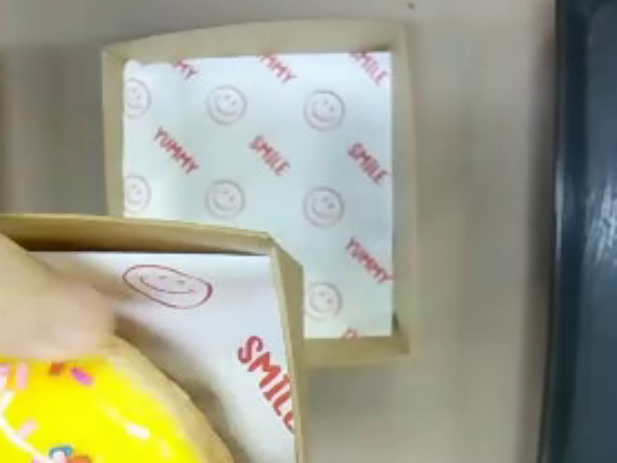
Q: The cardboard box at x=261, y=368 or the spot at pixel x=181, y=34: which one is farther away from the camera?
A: The more distant is the spot at pixel x=181, y=34.
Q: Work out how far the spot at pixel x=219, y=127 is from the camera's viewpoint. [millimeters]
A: Estimated at 366 mm.
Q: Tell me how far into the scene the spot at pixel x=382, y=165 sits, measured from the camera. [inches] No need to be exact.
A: It's 14 in away.
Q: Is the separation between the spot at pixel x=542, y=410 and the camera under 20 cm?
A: No.
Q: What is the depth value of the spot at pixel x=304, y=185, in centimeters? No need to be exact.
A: Somewhere near 37 cm.
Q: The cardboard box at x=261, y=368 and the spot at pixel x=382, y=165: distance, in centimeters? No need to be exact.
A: It comes to 22 cm.
